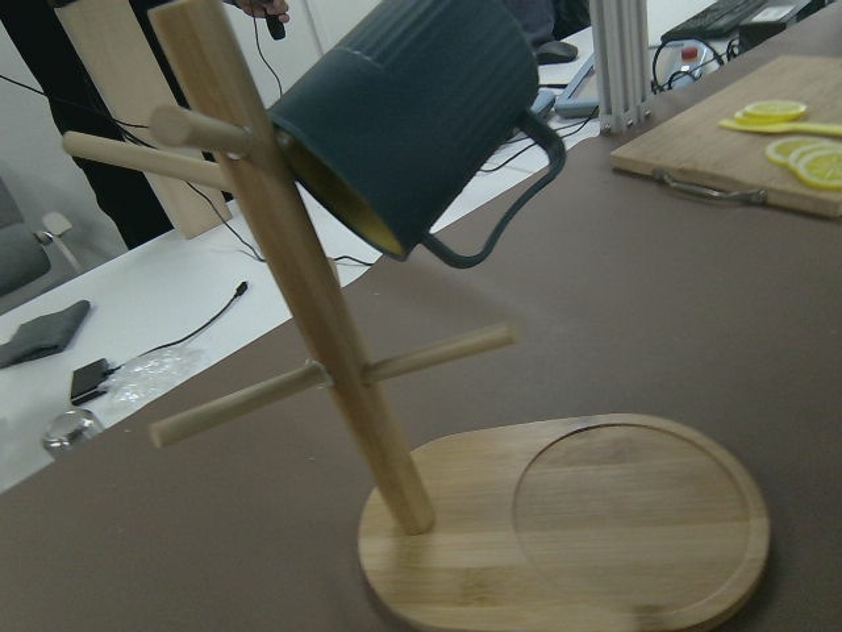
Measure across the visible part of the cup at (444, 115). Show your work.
Actual size ~ 11.4 cm
Edges: (340, 220), (523, 37)
Size in pixels = sqrt((523 - 340)**2 + (220 - 37)**2) = 259 px
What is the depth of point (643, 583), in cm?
29.6
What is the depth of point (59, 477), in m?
0.49
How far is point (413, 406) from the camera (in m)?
0.45
